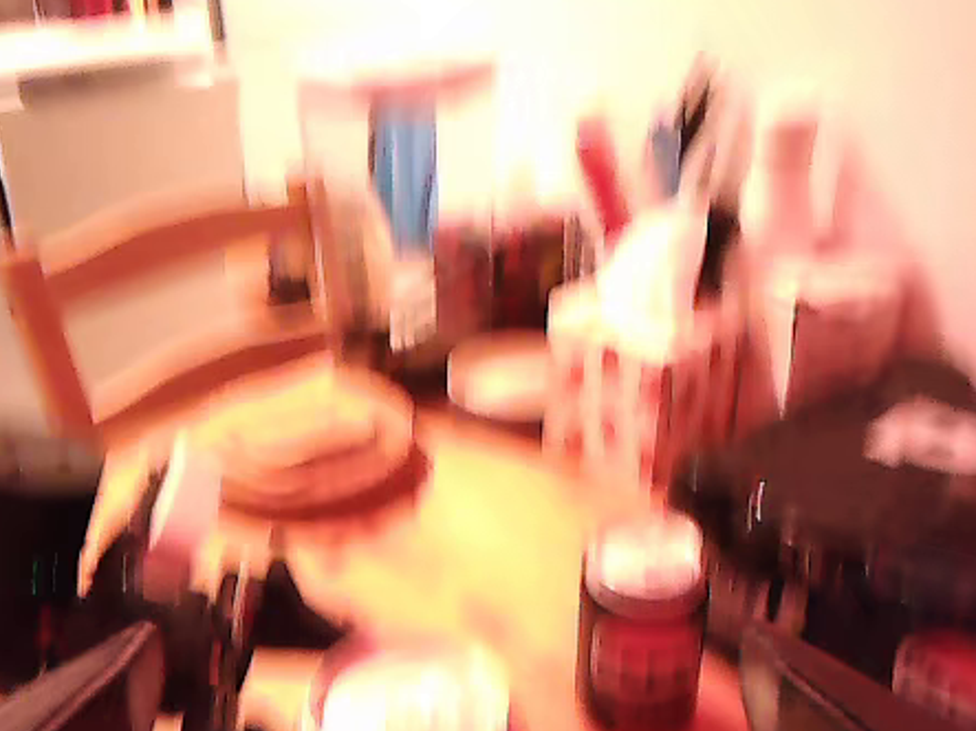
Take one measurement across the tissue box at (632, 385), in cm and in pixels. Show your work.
True size ≈ 13.9 cm
Opposite edges: (551, 375), (735, 398)
Size in pixels = √((735 - 551)² + (398 - 375)²) = 185 px
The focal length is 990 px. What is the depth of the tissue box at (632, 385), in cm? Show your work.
Depth = focal length · true size / size in pixels = 990 · 13.9 / 185 = 74.4 cm
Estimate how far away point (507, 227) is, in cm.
91.0
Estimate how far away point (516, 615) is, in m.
0.636
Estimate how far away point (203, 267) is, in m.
0.917
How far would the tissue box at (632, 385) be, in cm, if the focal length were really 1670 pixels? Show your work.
Depth = focal length · true size / size in pixels = 1670 · 13.9 / 185 = 125.5 cm
